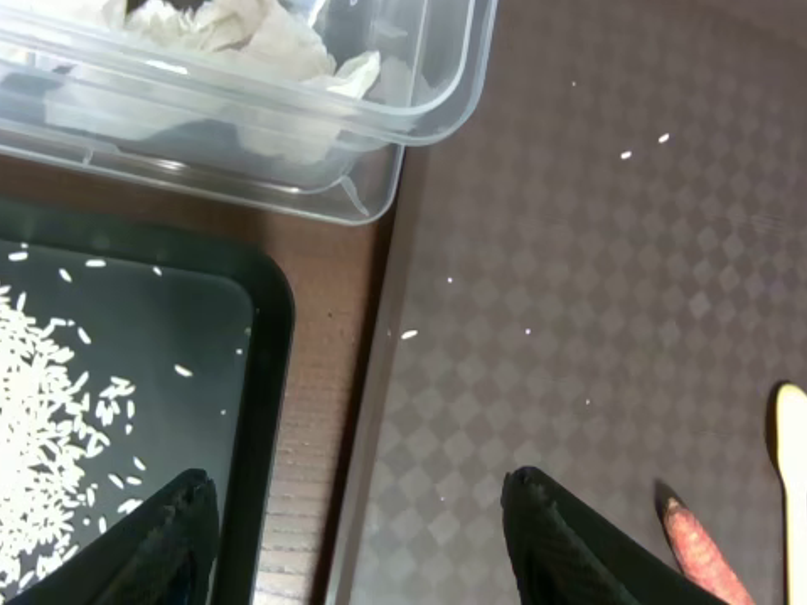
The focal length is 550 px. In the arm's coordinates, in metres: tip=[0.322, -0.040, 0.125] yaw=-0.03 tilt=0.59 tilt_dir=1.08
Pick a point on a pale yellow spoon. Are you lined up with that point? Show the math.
Pale yellow spoon: at (799, 425)
Spot straight below the gripper: (262, 407)
Gap right in the picture ≈ 0.288 m
Gap up in the picture ≈ -0.016 m
Picture right, in the arm's axes = (cos(yaw), sin(yaw)) = (cos(-0.03), sin(-0.03)) = (1.000, -0.030)
Picture up, in the arm's axes = (-sin(yaw), cos(yaw)) = (0.030, 1.000)
Move = gap right × picture right + gap up × picture up = 0.288 × (1.000, -0.030) + (-0.016) × (0.030, 1.000) = (0.288, -0.025) m
Goal = tip + move = (0.322, -0.040) + (0.288, -0.025) = (0.610, -0.065) m
Distance to move = √(0.288² + (-0.025)²) = 0.289 m
Lined up (within 0.02 m)? 0.289 ≥ 0.02, so no
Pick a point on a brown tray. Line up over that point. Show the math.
Brown tray: at (639, 270)
Spot straight below the gripper: (262, 407)
Gap right in the picture ≈ 0.187 m
Gap up in the picture ≈ 0.064 m
Picture right, in the arm's axes = (cos(yaw), sin(yaw)) = (cos(-0.03), sin(-0.03)) = (1.000, -0.030)
Picture up, in the arm's axes = (-sin(yaw), cos(yaw)) = (0.030, 1.000)
Move = gap right × picture right + gap up × picture up = 0.187 × (1.000, -0.030) + 0.064 × (0.030, 1.000) = (0.189, 0.058) m
Goal = tip + move = (0.322, -0.040) + (0.189, 0.058) = (0.511, 0.018) m
Distance to move = √(0.189² + 0.058²) = 0.198 m
Lined up to begin with (within 0.02 m)? 0.198 ≥ 0.02, so no
